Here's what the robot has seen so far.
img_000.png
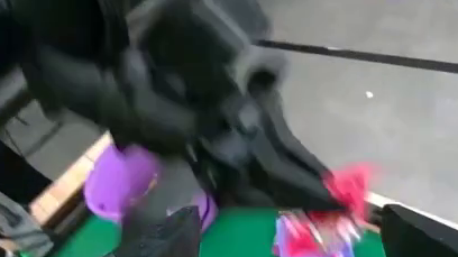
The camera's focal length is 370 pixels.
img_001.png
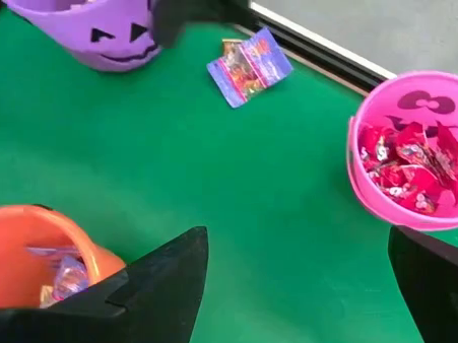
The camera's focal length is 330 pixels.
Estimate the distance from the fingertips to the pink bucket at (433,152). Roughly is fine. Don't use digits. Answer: thirty-two centimetres
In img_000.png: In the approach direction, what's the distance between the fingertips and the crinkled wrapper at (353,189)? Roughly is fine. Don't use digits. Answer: eleven centimetres
